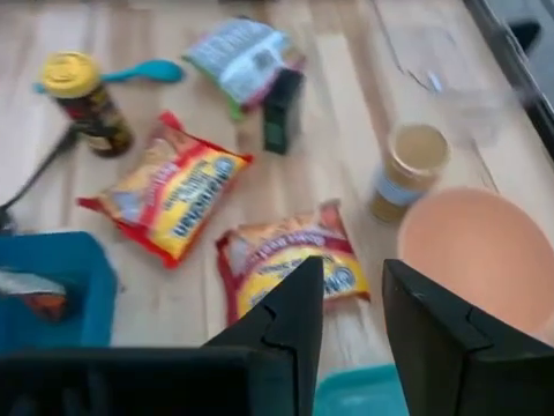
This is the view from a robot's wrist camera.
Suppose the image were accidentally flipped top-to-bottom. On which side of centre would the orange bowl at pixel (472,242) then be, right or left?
right

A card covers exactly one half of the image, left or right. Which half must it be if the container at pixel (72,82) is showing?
right

